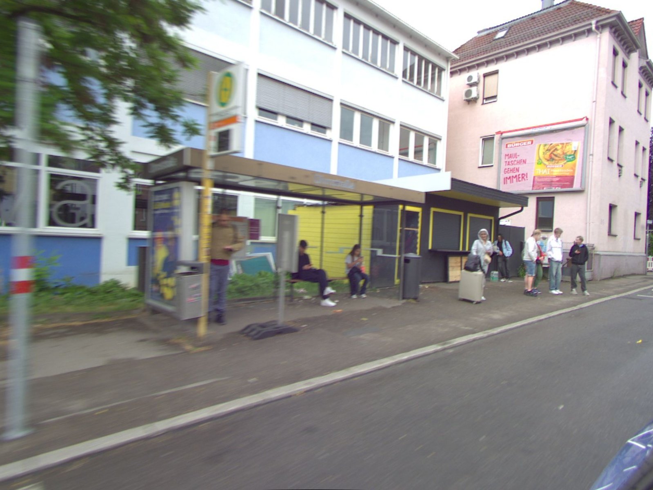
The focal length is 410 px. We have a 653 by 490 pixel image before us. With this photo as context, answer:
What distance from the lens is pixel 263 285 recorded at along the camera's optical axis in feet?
33.3

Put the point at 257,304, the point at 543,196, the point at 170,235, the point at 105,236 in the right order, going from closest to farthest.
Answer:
the point at 257,304 < the point at 105,236 < the point at 170,235 < the point at 543,196

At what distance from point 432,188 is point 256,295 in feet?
20.4

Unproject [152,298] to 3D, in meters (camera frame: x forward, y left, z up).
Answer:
(6.58, 2.87, -0.84)

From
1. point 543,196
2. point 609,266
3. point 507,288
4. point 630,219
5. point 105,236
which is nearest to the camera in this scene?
point 105,236

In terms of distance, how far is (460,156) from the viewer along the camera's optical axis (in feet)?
72.2

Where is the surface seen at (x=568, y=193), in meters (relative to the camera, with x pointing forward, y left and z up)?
(18.19, -10.68, 2.19)

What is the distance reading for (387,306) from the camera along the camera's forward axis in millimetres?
8487

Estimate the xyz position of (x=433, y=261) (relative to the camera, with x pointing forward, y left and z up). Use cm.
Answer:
(1255, -328, -50)

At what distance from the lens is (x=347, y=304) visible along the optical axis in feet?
27.3

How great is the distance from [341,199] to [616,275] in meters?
15.3

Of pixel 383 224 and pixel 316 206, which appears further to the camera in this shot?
pixel 316 206

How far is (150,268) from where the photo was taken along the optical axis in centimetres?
667

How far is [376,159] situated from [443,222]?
16.3 ft

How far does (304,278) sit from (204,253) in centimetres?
260

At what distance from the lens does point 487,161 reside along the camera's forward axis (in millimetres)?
23667

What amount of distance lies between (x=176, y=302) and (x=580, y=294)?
11206mm

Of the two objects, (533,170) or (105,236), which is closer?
(105,236)

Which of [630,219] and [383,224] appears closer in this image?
[383,224]

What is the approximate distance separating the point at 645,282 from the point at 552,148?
649 cm

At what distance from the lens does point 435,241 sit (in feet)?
41.5

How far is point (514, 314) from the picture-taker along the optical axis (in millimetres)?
8422

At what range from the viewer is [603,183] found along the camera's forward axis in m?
17.2
